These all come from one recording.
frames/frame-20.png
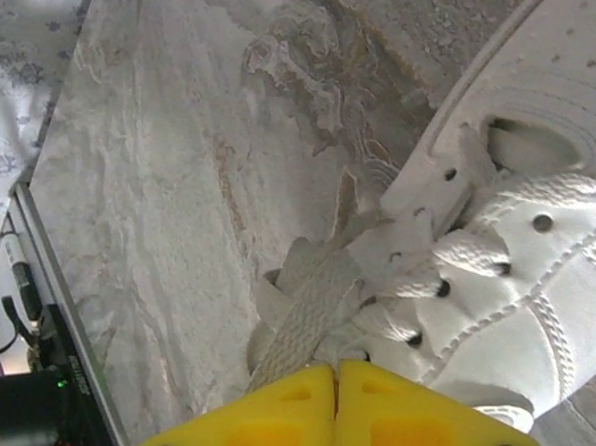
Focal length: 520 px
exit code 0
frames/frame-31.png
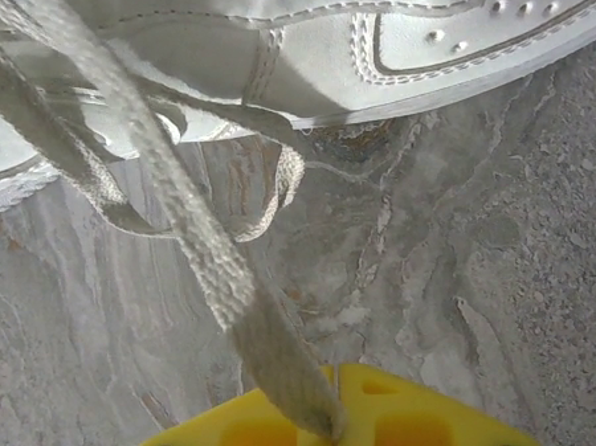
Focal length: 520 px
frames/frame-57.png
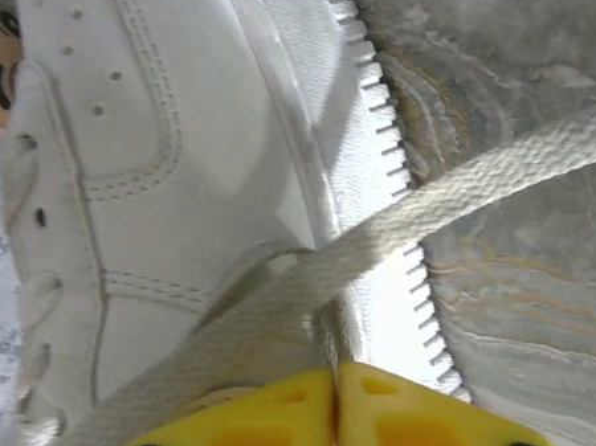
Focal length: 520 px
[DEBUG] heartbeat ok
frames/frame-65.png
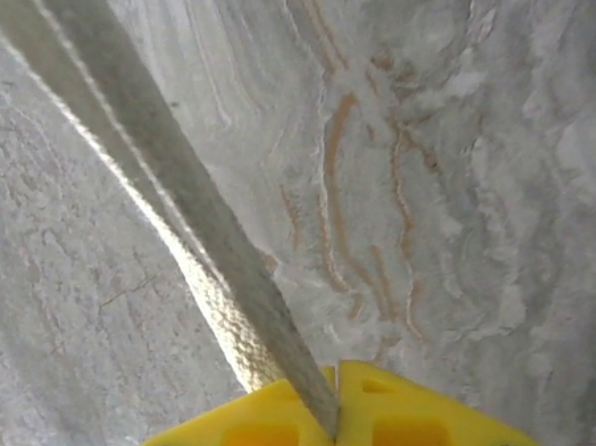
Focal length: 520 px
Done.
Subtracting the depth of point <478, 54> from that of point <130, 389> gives 2.0 inches.
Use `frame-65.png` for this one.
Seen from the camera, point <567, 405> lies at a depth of 5.6 inches.
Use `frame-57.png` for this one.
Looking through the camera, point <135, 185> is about 3.8 inches away.
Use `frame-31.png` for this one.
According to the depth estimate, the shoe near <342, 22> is 3.6 inches from the camera.
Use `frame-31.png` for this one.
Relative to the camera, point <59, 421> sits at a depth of 7.2 inches.
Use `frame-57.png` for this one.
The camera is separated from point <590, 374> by 3.8 inches.
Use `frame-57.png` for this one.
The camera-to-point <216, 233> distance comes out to 3.8 inches.
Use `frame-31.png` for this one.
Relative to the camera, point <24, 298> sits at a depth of 7.0 inches.
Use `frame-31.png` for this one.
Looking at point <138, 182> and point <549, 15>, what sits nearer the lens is point <549, 15>.
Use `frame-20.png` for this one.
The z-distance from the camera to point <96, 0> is 20.4 inches.
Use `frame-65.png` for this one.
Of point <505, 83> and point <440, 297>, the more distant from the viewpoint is point <440, 297>.
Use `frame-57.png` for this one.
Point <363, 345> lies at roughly 4.2 inches from the camera.
